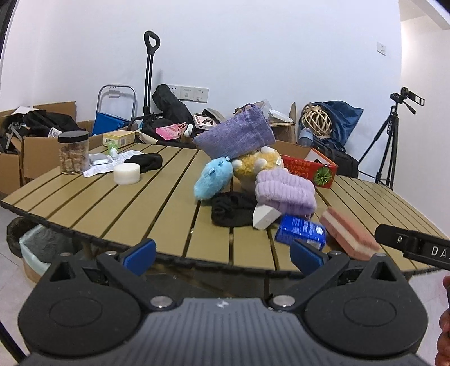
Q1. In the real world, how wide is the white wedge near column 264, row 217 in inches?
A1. 1.4 inches or so.

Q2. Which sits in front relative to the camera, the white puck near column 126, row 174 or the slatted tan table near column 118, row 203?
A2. The nearer one is the slatted tan table.

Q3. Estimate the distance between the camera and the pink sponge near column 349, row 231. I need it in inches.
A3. About 10.4 inches from the camera.

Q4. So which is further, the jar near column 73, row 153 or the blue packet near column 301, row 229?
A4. That would be the jar.

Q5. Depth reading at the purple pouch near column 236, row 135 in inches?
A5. It's about 14.2 inches away.

